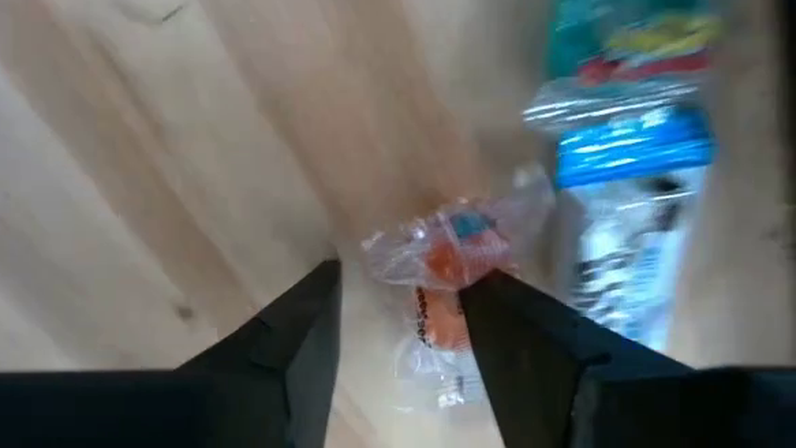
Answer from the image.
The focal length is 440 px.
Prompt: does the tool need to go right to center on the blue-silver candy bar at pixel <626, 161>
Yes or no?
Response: Yes.

